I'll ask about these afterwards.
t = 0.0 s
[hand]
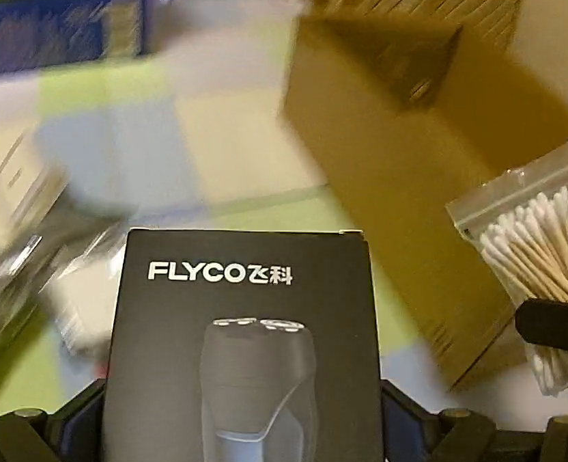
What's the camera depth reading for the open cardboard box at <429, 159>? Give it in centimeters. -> 32.4cm
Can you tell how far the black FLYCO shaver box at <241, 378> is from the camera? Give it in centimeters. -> 13.2cm
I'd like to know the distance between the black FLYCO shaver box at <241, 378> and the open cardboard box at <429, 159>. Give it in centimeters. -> 23.7cm
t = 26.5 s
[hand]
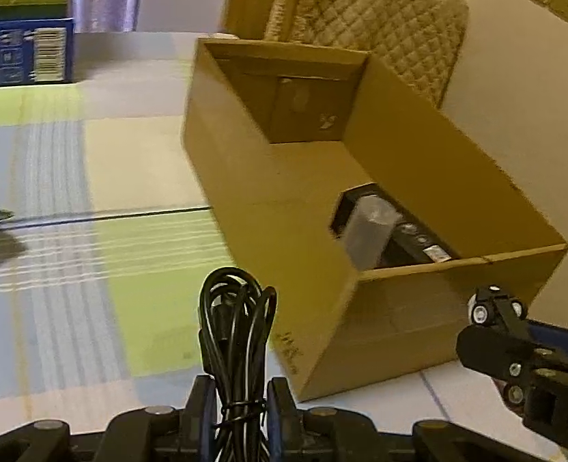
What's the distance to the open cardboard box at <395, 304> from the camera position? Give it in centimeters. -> 30.7cm
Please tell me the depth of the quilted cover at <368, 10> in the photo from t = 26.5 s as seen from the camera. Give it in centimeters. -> 88.2cm
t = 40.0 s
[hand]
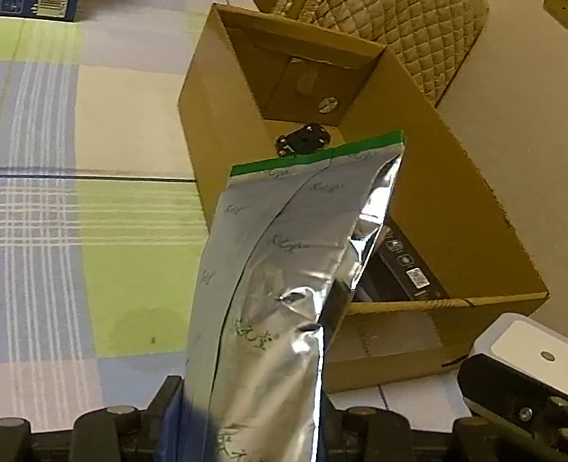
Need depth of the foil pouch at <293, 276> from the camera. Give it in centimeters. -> 13.5cm
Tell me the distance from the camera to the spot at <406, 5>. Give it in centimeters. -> 86.9cm
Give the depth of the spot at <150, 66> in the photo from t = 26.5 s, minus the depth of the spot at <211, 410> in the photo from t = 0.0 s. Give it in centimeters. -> 57.6cm
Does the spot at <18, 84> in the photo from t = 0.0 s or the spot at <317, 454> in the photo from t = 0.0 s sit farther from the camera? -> the spot at <18, 84> in the photo from t = 0.0 s
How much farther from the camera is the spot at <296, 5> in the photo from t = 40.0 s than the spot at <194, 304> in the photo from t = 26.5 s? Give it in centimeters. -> 42.2cm
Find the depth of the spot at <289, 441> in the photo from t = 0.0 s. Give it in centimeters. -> 12.3cm
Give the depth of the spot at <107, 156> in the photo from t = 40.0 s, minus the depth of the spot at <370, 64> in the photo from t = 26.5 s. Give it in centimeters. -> -12.9cm
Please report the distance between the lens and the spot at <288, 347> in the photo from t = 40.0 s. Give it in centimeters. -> 12.3cm
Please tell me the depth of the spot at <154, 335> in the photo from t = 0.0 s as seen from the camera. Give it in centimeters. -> 13.6cm
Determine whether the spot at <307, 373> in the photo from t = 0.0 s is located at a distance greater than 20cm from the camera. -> no
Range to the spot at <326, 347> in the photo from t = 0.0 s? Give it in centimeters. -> 14.0cm
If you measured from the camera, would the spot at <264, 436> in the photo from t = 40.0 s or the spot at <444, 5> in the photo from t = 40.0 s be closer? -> the spot at <264, 436> in the photo from t = 40.0 s
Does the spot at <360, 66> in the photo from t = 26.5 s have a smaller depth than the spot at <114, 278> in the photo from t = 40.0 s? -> no
